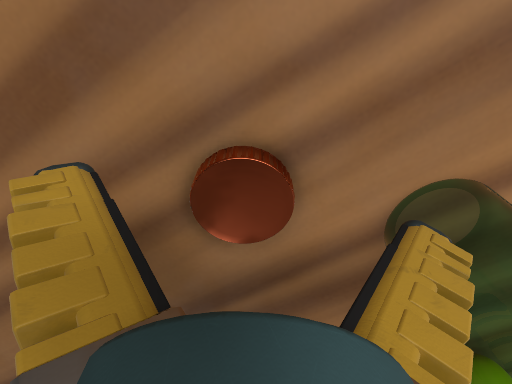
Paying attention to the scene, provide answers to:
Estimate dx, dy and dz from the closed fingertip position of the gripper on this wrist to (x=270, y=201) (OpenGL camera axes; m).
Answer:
(0.010, 0.008, -0.043)

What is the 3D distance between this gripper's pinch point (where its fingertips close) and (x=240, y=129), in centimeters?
5.9

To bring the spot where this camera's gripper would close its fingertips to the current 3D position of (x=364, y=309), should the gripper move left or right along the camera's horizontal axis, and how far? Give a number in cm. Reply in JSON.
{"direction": "right", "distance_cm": 2.9}

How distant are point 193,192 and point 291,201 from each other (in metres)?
0.053

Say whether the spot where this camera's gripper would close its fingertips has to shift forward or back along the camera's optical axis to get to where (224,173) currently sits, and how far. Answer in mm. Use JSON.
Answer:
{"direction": "forward", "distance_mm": 34}

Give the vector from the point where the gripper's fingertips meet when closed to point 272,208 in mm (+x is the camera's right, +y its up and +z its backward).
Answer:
(11, 4, -46)

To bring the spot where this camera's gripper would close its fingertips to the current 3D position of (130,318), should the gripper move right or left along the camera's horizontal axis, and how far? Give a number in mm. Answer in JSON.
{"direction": "left", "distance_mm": 23}

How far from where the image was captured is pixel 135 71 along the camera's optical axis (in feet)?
0.459

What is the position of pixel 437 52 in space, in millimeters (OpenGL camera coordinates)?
(83, 64, -135)

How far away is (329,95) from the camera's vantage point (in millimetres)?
145

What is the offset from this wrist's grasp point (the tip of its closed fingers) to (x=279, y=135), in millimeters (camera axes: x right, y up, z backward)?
(15, 43, -39)

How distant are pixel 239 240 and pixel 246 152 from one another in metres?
0.054

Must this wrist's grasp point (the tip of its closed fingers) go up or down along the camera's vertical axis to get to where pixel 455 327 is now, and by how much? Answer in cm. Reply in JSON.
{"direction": "down", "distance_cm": 2.0}

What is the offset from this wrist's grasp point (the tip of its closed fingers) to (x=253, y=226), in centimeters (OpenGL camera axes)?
(0.1, -0.7, -5.2)

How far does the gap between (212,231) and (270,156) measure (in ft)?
0.181

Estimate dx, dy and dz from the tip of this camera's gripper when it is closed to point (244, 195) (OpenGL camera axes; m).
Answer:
(-0.004, 0.011, -0.041)

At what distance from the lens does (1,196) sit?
0.585ft

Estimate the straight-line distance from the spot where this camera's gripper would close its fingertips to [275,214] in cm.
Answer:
4.9

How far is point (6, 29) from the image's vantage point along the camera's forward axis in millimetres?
131

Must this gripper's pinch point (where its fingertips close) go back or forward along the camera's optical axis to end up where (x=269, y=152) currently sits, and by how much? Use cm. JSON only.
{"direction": "forward", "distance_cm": 4.4}
